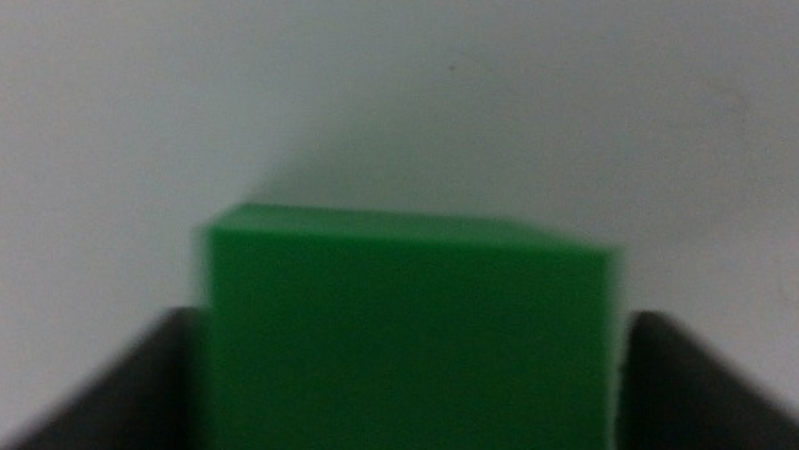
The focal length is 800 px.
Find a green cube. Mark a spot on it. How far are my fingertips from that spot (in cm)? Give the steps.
Where the fingertips would meet: pixel (415, 366), depth ≈ 11.9 cm
Green cube: pixel (408, 349), depth ≈ 10.3 cm
Ahead = object depth - fingertip depth = 10.3 - 11.9 = -1.6 cm
Right of the fingertips ≈ -0.2 cm
Down from the fingertips ≈ -0.6 cm
Distance = √(ahead² + right² + down²) = √((-1.6)² + (-0.2)² + (-0.6)²) = 1.7 cm
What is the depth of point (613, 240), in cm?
14.6
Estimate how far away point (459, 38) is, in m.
0.147
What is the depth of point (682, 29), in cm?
14.6
